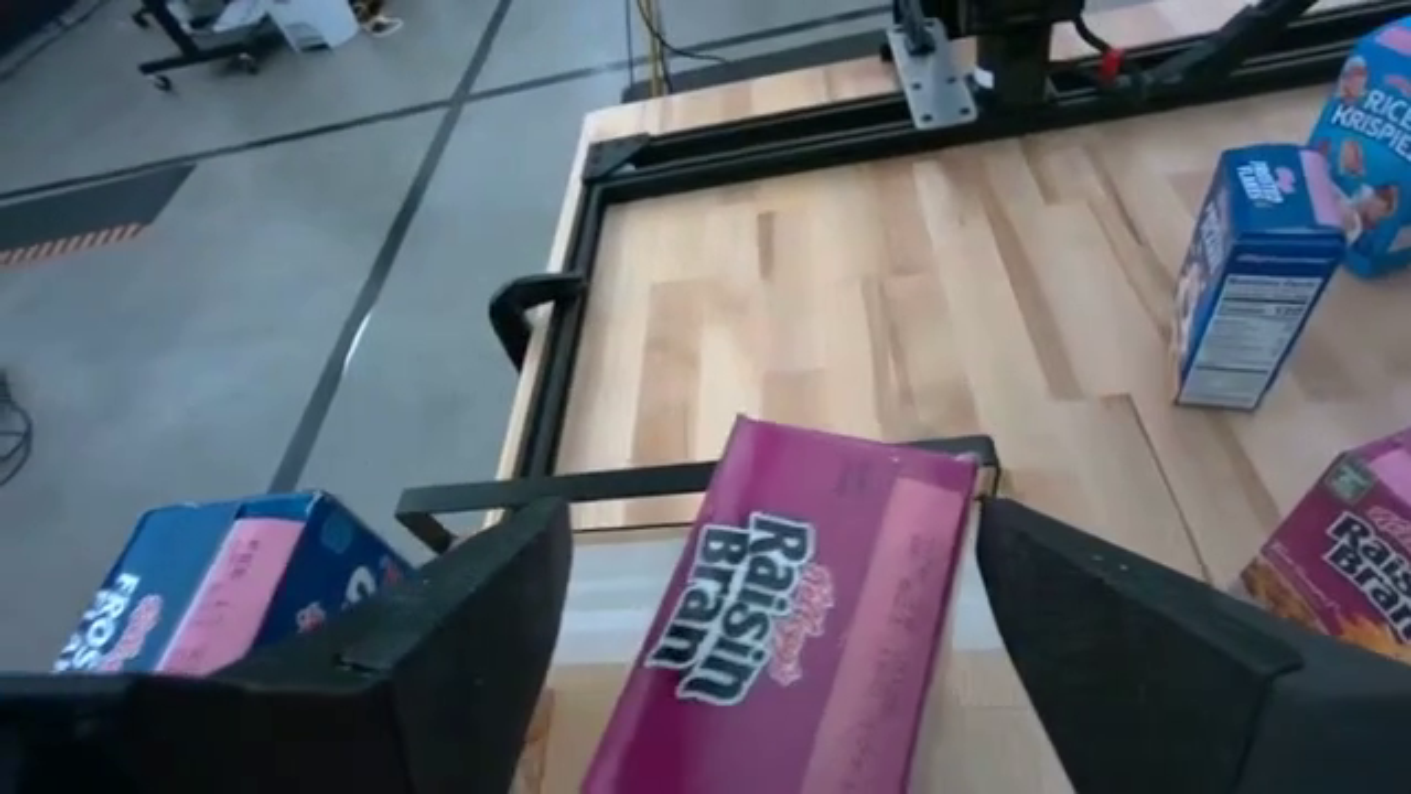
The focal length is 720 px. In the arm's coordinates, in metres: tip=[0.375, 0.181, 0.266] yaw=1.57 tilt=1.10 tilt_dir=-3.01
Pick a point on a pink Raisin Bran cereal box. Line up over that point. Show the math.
Pink Raisin Bran cereal box: pixel (772, 702)
Where the gripper would land: (778, 528)
Offset right in the image ≈ -0.002 m
Offset up in the image ≈ -0.026 m
Image right, in the arm's axes = (cos(yaw), sin(yaw)) = (cos(1.57), sin(1.57)) = (0.001, 1.000)
Image up, in the arm's axes = (-sin(yaw), cos(yaw)) = (-1.000, 0.001)
Move = offset right · image right + offset up · image up = -0.002 · (0.001, 1.000) + (-0.026) · (-1.000, 0.001) = (0.026, -0.002) m
Target = tip + move = (0.375, 0.181) + (0.026, -0.002) = (0.401, 0.179) m
Length of the move = √(0.026² + (-0.002)²) = 0.026 m
Already lined up (within 0.02 m)? 0.026 ≥ 0.02, so no
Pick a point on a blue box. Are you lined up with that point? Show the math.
Blue box: pixel (1266, 252)
Where the gripper would land: (778, 528)
Offset right in the image ≈ 0.209 m
Offset up in the image ≈ 0.207 m
Image right, in the arm's axes = (cos(yaw), sin(yaw)) = (cos(1.57), sin(1.57)) = (0.001, 1.000)
Image up, in the arm's axes = (-sin(yaw), cos(yaw)) = (-1.000, 0.001)
Move = offset right · image right + offset up · image up = 0.209 · (0.001, 1.000) + 0.207 · (-1.000, 0.001) = (-0.207, 0.209) m
Target = tip + move = (0.375, 0.181) + (-0.207, 0.209) = (0.168, 0.390) m
Length of the move = √((-0.207)² + 0.209²) = 0.294 m
Lined up (within 0.02 m)? 0.294 ≥ 0.02, so no
